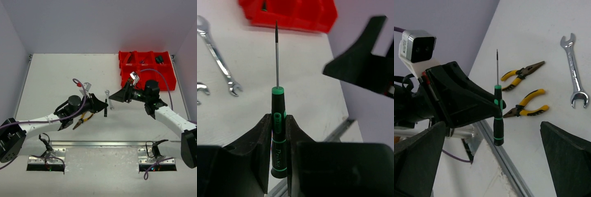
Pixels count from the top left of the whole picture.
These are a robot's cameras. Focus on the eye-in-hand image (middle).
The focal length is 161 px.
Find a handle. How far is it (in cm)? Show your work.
Location: (278, 123)
Endpoints: (277, 88), (279, 178)
Size in the image = sqrt((279 - 277)**2 + (178 - 88)**2) = 90 px
Physical size ~ 8.1 cm
Distance from the camera = focal length * physical size / size in the image = 161 * 8.1 / 90 = 14.5 cm
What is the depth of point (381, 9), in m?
0.565
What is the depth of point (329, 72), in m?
0.210
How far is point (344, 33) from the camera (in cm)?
65.2
